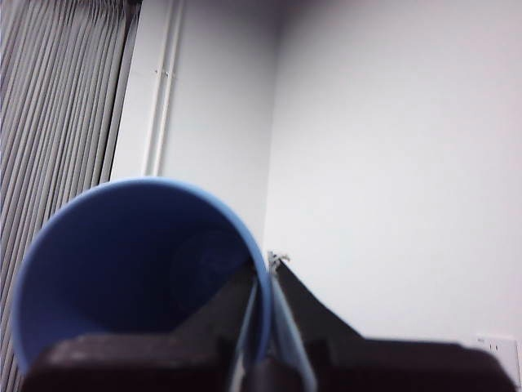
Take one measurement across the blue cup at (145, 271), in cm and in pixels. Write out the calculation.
Actual size ≈ 8.4 cm
Edge pixels: (17, 279), (263, 264)
Apparent size = √((263 − 17)² + (279 − 264)²) = 246 px
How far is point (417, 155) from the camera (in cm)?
110.6
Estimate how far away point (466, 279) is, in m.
0.91
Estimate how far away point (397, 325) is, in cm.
104.5
